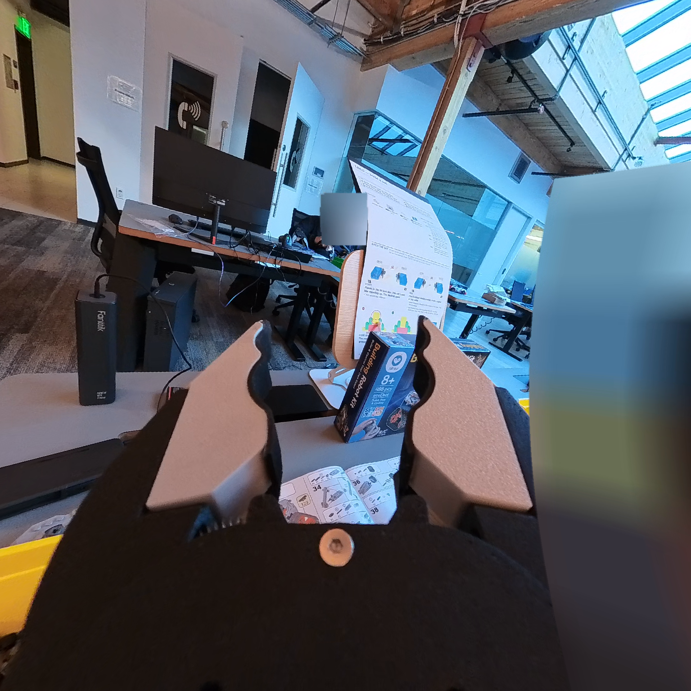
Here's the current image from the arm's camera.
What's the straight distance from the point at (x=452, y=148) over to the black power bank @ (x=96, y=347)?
575.8 cm
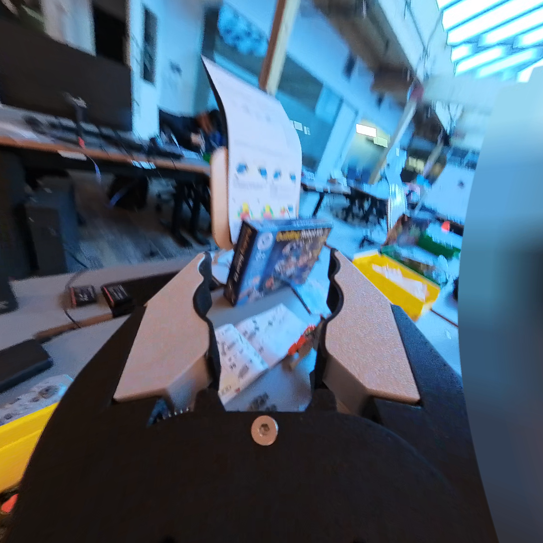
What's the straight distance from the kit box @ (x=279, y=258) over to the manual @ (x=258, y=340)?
21.3 cm
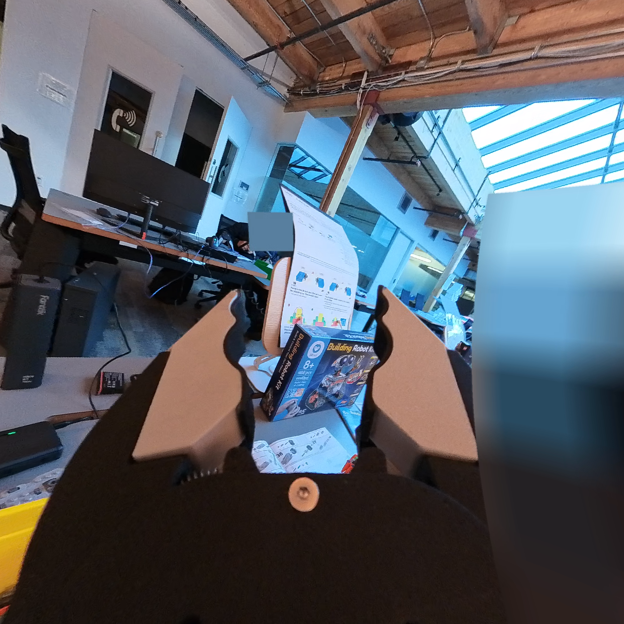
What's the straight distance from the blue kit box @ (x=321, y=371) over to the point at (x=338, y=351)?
6.2 cm
